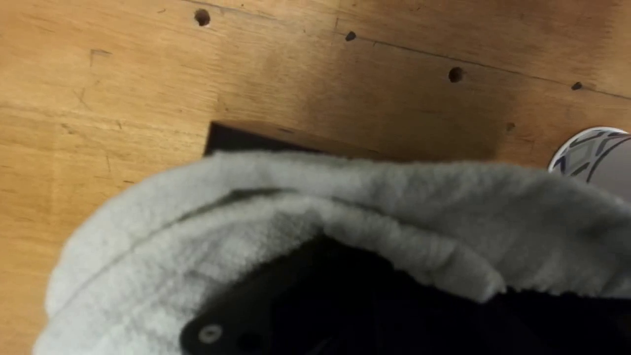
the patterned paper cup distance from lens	8.2 in
